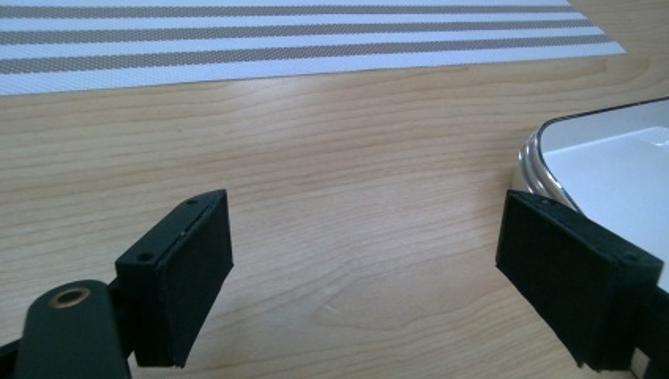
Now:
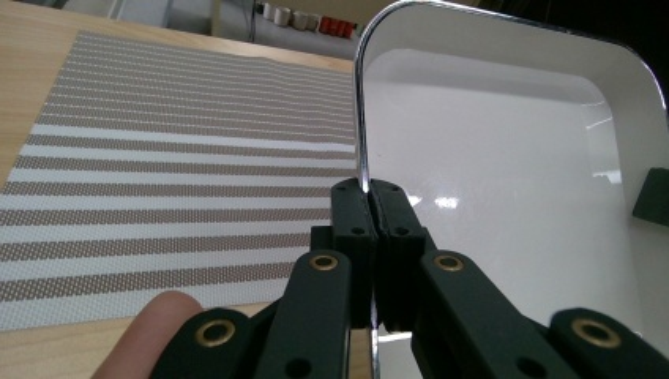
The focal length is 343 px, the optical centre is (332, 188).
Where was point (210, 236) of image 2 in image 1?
[205, 27]
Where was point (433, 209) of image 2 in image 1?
out of view
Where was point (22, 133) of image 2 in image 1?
out of view
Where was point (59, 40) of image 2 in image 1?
out of view
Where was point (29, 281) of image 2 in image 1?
[23, 61]
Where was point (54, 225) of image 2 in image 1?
[37, 18]
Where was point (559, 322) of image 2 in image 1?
on the gripper
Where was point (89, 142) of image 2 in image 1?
out of view
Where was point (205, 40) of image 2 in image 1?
out of view
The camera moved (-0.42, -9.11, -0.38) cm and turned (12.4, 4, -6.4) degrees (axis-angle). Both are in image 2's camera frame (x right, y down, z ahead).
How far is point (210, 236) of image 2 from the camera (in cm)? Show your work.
Match in image 1: (205, 27)
Lens distortion: small
Corrected for the turn = (205, 27) rotated by (-12.4, -4, 6.4) degrees = (202, 94)
Shift in y = 94 - 236 = -142 px
Pixels from centre = 94 - 188 = -94 px
Depth = (focal length × move down - pixels from centre × move ahead) / shift = (343 × (-9.11) - (-94) × (-0.38)) / (-142) = (-3124.73 - 35.72) / (-142) = -3160.45 / (-142) = 22.3 cm
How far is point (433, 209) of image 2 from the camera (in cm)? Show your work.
Match in image 1: out of view, so can't triangulate
Depth by eye ≈ 15.4 cm
